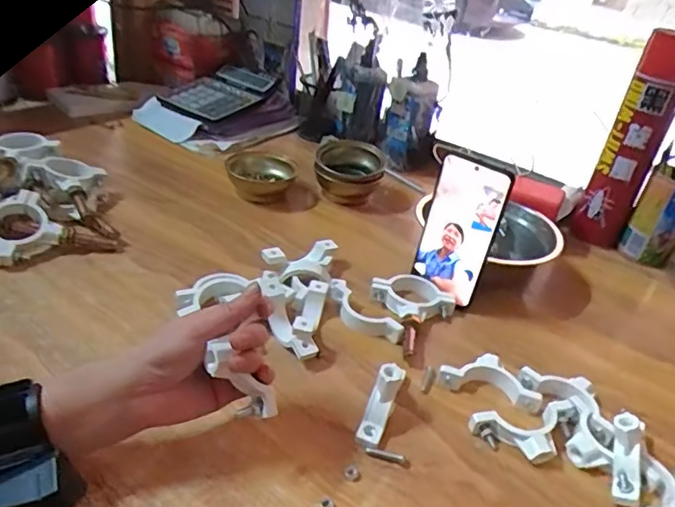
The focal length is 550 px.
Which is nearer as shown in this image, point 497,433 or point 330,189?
point 497,433

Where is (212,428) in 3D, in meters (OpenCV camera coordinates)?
(-0.096, 0.135, 0.424)

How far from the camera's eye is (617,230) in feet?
2.453

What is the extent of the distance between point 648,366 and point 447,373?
0.249m

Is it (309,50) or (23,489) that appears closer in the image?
(23,489)

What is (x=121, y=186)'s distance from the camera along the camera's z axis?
2.405 ft

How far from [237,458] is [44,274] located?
30.2 cm

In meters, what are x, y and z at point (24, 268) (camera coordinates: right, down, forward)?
(-0.321, 0.016, 0.564)

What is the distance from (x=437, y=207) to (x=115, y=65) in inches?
33.73

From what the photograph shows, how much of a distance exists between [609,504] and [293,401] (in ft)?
0.837

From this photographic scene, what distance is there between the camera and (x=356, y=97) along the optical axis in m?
0.869

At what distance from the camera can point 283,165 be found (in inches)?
31.00

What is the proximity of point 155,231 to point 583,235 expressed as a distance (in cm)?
57.1

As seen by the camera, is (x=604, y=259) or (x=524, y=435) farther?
(x=604, y=259)

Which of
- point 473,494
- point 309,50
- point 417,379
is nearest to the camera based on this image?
point 473,494

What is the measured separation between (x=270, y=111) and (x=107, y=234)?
0.439 metres

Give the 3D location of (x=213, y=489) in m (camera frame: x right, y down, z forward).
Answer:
(-0.087, 0.165, 0.385)

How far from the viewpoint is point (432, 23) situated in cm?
78.0

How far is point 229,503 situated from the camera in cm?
37.8

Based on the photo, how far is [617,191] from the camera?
720 mm

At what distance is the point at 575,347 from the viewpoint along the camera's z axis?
0.576 metres

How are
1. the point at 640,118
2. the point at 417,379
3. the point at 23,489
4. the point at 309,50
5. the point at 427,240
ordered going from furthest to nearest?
the point at 309,50, the point at 640,118, the point at 427,240, the point at 417,379, the point at 23,489

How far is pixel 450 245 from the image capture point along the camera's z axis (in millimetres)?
583
